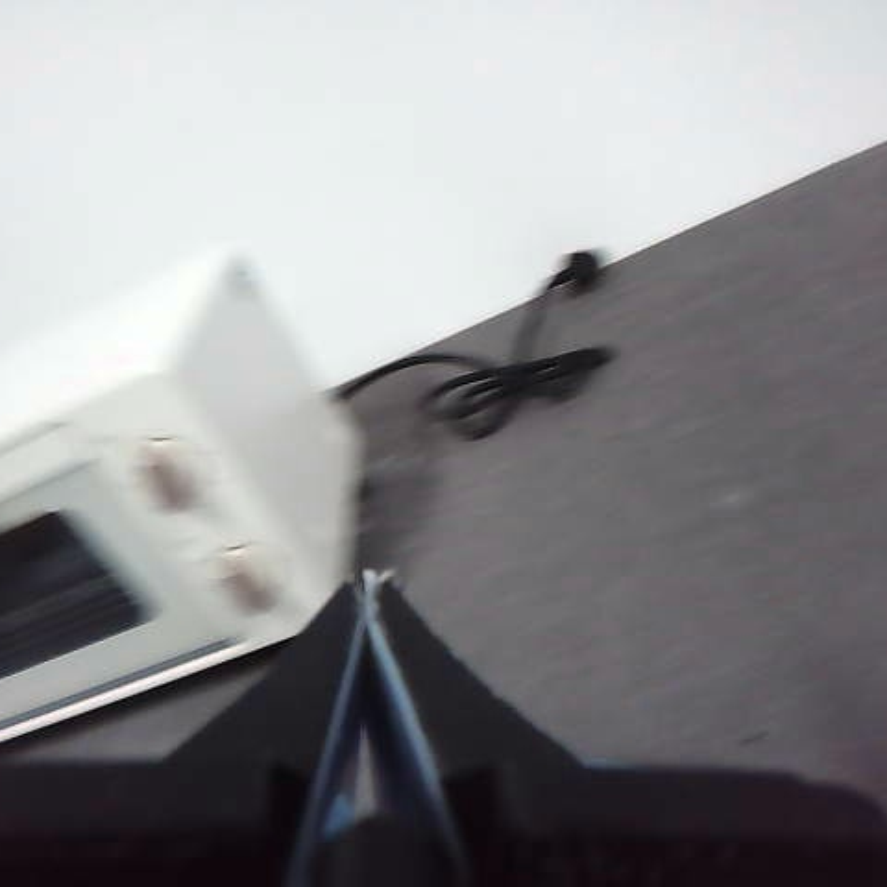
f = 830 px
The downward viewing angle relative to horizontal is 30°.
